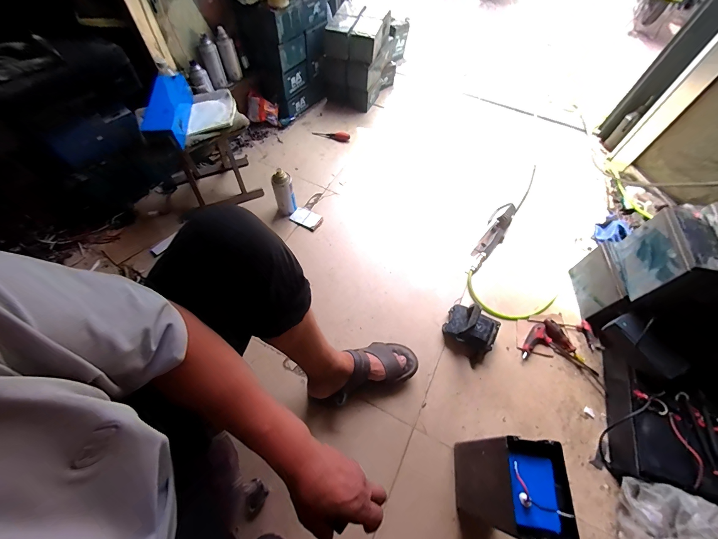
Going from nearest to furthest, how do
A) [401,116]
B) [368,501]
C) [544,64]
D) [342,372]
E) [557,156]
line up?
[368,501], [342,372], [557,156], [401,116], [544,64]

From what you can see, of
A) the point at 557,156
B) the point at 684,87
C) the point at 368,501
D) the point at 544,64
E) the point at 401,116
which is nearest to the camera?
the point at 368,501

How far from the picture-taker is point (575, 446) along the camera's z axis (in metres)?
0.770

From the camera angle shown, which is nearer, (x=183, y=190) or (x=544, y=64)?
(x=183, y=190)

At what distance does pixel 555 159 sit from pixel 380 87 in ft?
2.894

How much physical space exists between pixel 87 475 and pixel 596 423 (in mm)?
1017

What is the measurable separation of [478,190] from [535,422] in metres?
0.837

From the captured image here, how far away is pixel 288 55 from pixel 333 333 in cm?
110.0

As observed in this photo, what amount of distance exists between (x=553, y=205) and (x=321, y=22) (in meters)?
1.229

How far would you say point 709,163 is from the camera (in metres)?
1.009

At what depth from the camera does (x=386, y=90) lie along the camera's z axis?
1592mm

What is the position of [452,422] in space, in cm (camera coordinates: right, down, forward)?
(23.8, 39.0, 78.7)

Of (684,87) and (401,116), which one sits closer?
(684,87)

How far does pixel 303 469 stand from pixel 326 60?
5.008 feet

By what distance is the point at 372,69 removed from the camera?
1.343 meters

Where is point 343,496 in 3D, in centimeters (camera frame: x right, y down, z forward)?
(-1.9, 27.4, 37.2)

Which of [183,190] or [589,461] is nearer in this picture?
[589,461]

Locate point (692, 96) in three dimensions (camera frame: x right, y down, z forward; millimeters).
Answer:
(1101, -571, 1018)

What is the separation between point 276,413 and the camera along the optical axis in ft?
1.237

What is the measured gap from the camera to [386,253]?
1.041 m

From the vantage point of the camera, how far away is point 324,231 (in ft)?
3.540

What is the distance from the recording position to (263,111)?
51.51 inches

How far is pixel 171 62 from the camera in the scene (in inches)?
40.95
